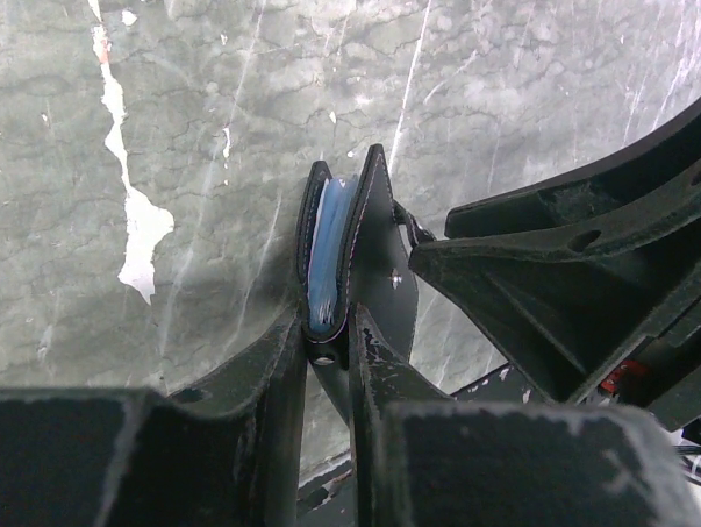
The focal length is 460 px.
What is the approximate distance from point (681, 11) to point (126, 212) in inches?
17.91

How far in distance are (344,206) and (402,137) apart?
0.081 meters

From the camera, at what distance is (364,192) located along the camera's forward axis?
0.147 metres

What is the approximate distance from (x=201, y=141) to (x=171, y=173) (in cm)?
1.6

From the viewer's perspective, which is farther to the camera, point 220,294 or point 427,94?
point 427,94

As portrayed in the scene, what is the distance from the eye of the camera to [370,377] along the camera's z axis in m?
0.087

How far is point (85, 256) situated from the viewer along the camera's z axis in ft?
0.476

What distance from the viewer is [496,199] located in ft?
0.602

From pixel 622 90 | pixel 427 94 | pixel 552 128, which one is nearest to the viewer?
pixel 427 94

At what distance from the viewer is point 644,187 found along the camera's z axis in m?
0.146

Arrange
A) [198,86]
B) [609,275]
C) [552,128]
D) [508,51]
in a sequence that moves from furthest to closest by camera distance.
[552,128], [508,51], [198,86], [609,275]

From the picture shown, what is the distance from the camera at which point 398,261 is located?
0.183 m

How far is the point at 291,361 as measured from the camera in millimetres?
102

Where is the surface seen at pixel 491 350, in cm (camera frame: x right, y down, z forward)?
(9.1, 5.6, 29.5)

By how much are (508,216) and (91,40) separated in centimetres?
15.7

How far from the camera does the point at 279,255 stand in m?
0.188

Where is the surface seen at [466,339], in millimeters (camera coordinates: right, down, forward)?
(71, 46, 277)

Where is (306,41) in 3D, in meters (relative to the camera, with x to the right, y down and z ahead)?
(-0.017, -0.087, 0.177)

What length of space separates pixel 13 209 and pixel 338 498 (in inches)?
7.71

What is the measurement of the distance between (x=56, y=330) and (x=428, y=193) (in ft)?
0.559

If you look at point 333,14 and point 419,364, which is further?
point 419,364

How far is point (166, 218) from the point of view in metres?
0.158

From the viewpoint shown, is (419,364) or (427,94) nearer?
(427,94)
